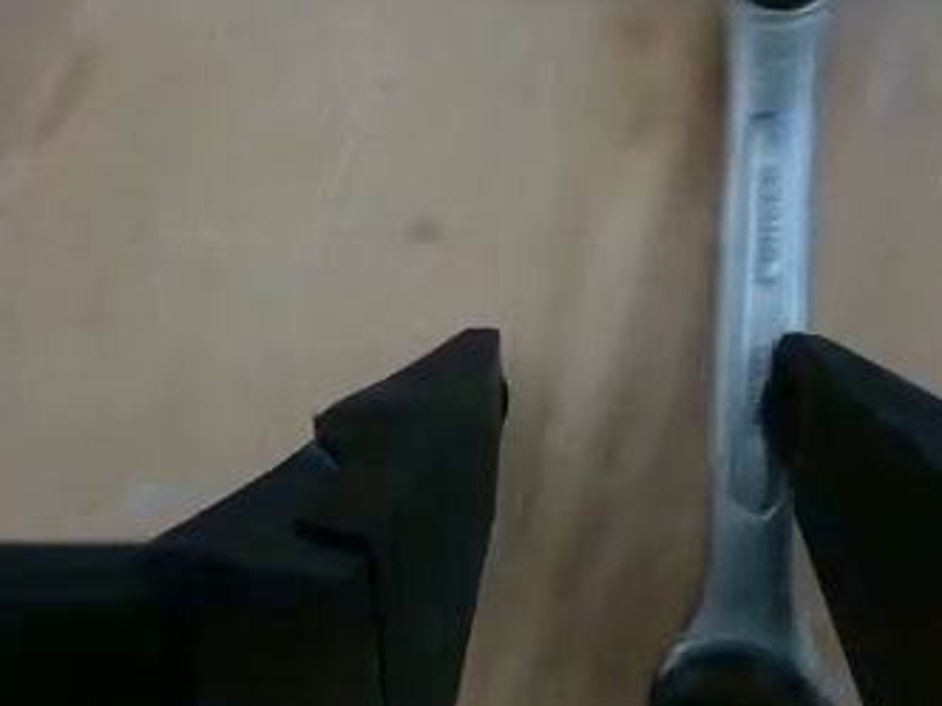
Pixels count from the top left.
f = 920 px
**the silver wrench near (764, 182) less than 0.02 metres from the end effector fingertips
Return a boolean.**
False

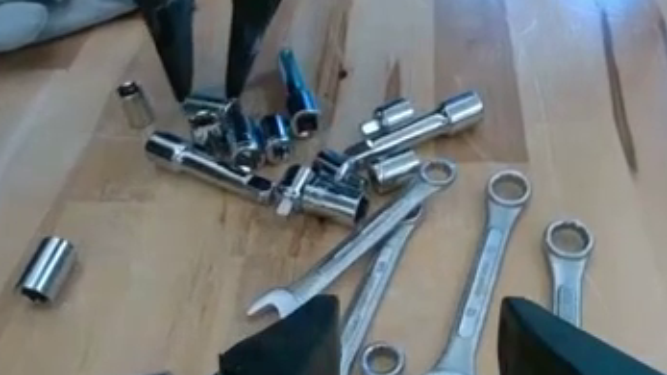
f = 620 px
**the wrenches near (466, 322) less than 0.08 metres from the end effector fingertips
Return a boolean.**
False

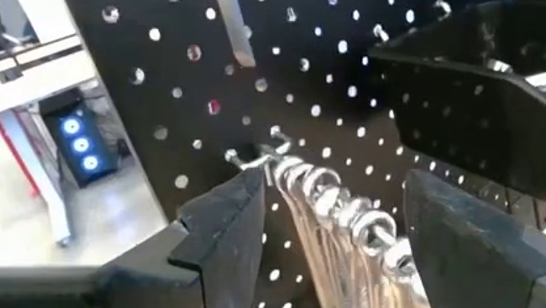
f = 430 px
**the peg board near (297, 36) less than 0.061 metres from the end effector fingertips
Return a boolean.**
False

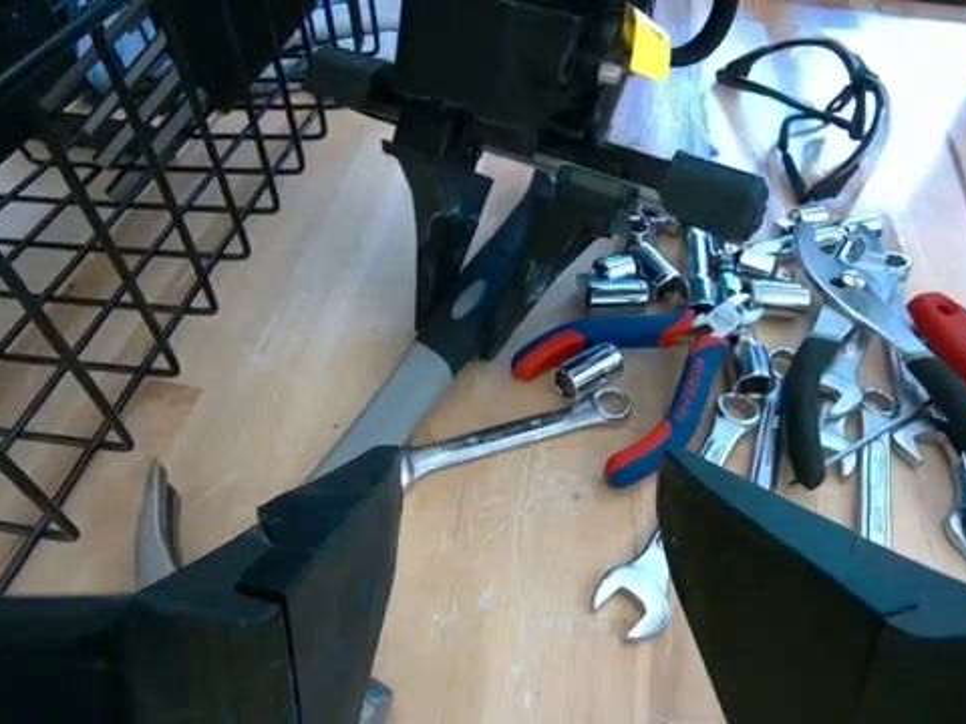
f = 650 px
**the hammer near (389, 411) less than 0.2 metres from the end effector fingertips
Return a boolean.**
True

